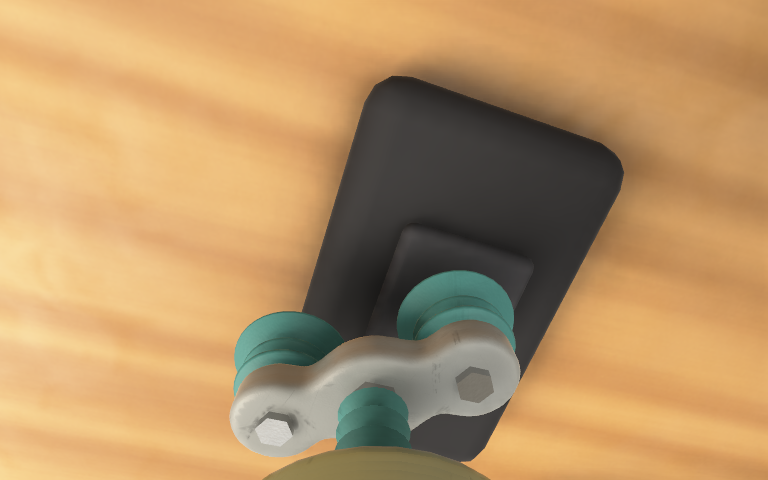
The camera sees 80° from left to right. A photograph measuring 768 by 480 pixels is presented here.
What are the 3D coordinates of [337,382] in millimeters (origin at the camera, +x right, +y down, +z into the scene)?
(-11, 33, 105)

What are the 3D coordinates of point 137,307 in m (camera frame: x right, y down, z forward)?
(-0.101, 0.028, 0.187)

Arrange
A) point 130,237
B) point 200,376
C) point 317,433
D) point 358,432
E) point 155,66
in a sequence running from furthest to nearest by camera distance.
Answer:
point 200,376, point 130,237, point 155,66, point 317,433, point 358,432

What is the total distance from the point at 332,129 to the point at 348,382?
0.093 m

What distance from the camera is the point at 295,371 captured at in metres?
0.111

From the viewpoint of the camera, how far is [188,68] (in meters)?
0.154

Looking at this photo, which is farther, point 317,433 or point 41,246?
point 41,246

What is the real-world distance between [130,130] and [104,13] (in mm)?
37

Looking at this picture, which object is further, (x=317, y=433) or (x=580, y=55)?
(x=580, y=55)

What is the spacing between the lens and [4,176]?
0.544ft

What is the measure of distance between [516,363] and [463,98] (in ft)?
0.265

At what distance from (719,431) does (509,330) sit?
18.1 cm

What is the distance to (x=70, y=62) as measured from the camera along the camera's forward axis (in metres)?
0.153

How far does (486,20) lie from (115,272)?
16.6cm

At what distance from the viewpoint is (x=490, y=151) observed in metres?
0.139

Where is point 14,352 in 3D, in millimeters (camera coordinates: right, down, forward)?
(-156, 47, 193)

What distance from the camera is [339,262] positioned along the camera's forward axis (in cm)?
15.3

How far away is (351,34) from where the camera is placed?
15.2 centimetres

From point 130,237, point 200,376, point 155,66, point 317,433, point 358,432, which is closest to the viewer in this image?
point 358,432

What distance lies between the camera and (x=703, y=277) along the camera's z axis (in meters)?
0.189

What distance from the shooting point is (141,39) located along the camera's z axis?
0.151 m

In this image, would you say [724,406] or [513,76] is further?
[724,406]

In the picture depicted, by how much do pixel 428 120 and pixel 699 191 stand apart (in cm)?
11.6
